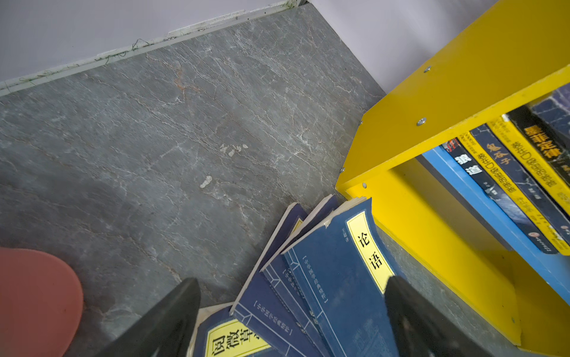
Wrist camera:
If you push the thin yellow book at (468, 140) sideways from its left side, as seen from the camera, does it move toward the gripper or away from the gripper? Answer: away from the gripper
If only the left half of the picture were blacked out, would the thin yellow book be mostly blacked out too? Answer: no
